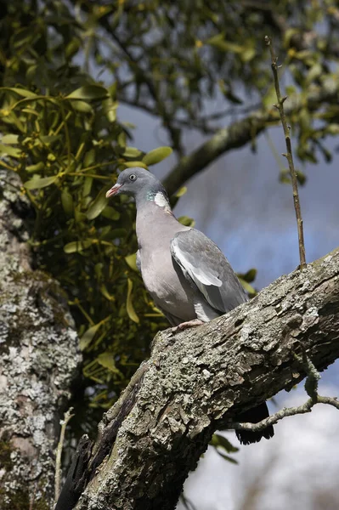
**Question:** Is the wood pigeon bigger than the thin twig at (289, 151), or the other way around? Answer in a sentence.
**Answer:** Of the wood pigeon and the thin twig at (289, 151), the bigger one in real life is the wood pigeon.

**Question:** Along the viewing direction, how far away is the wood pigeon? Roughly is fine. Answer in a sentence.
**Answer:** The distance from the camera to the wood pigeon is 1.4m.

